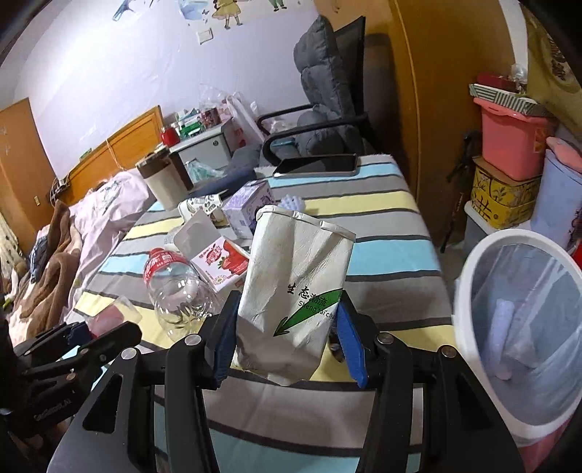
- How much is the width of the crumpled paper bag located at [295, 284], in cm?
- Roughly 4.5 centimetres.
- Which has the lower depth value, the crumpled paper bag located at [295, 284] or the white bin located at [469, 277]?
- The crumpled paper bag.
